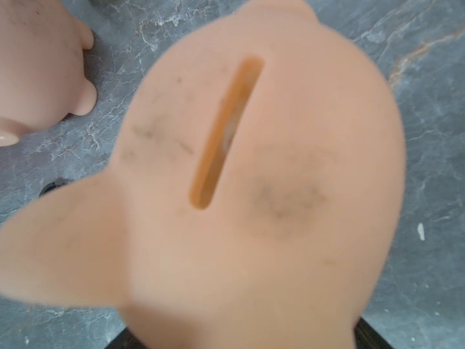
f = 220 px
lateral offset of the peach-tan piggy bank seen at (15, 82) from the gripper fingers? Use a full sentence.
Centering the tool tip on the peach-tan piggy bank seen at (15, 82) calls for a sideways translation of 13.4 centimetres to the left.
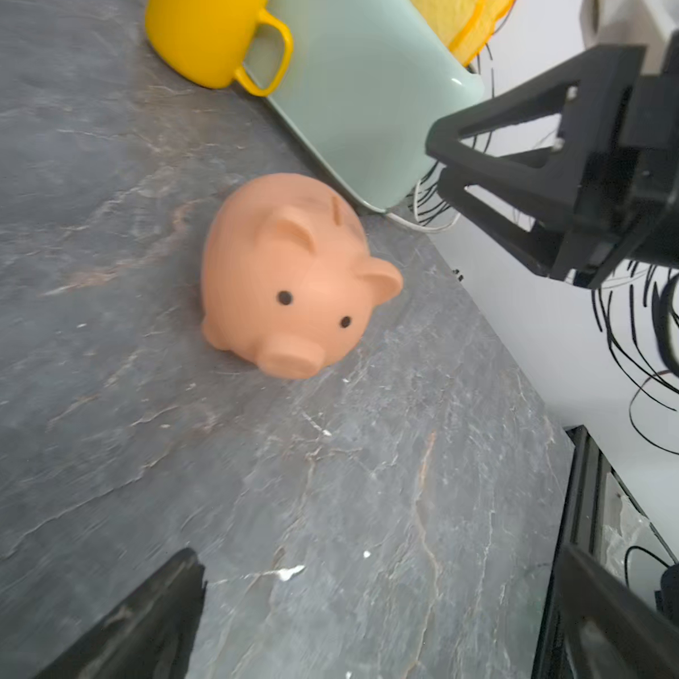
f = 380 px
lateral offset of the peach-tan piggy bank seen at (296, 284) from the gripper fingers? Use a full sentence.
Centering the tool tip on the peach-tan piggy bank seen at (296, 284) calls for a sideways translation of 4.1 centimetres to the left.
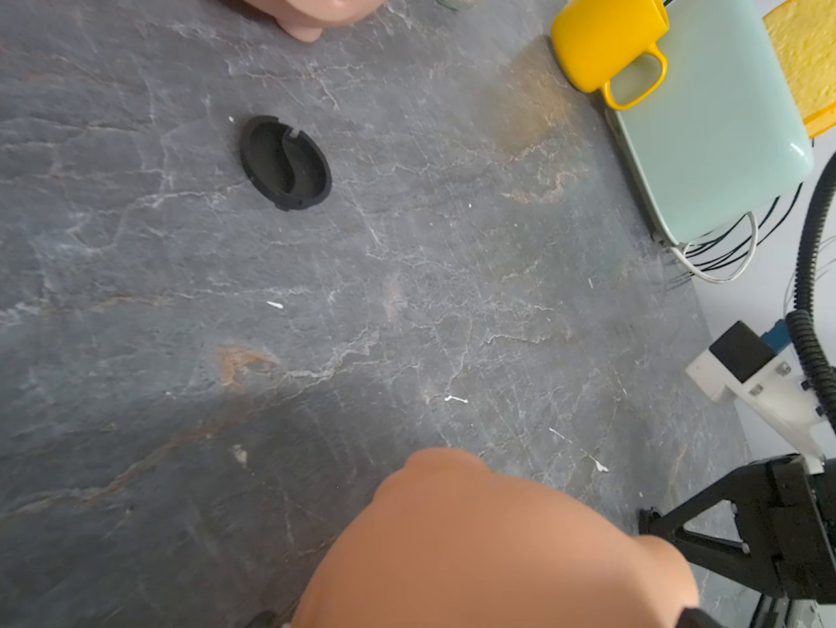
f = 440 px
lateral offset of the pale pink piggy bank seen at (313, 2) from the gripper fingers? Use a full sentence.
Centering the tool tip on the pale pink piggy bank seen at (313, 2) calls for a sideways translation of 6.0 centimetres to the left.
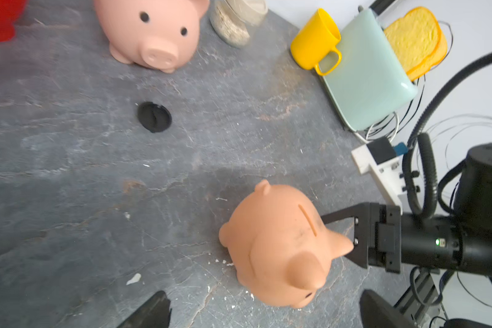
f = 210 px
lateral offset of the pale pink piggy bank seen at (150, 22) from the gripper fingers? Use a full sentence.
Centering the tool tip on the pale pink piggy bank seen at (150, 22) calls for a sideways translation of 10.8 centimetres to the left.
